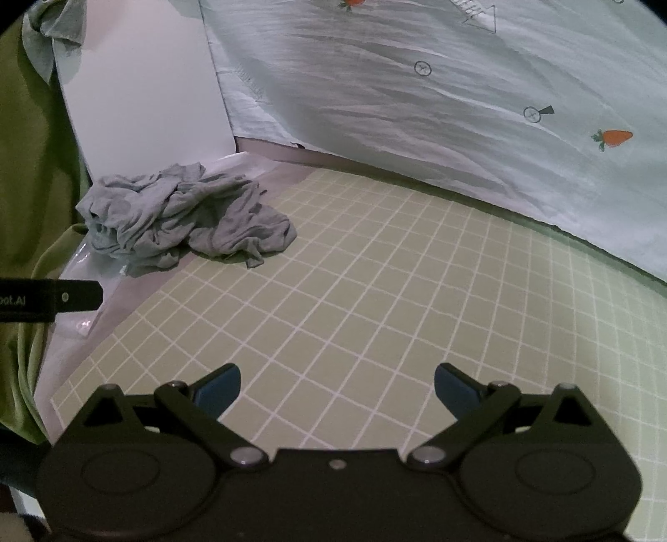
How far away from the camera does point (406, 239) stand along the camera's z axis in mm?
434

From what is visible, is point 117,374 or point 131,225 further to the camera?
point 131,225

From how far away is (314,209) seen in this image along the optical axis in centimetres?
50.6

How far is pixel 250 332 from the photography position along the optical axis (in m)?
0.328

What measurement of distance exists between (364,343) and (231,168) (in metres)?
0.523

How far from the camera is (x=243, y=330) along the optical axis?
330 millimetres

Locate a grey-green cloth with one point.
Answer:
(45, 37)

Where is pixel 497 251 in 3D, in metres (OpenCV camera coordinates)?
(0.228, -0.057, 0.409)

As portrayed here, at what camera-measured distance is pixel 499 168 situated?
1.374ft

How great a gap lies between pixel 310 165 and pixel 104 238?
0.448m

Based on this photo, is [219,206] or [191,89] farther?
[191,89]

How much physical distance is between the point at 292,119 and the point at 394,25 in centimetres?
30.3

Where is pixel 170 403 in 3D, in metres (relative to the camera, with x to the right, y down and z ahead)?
(-0.046, 0.031, 0.071)

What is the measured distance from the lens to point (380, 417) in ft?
0.838

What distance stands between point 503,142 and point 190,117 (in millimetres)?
660

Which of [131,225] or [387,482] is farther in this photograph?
[131,225]

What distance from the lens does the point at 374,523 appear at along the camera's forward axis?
0.039 m

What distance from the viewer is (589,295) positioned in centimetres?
34.1
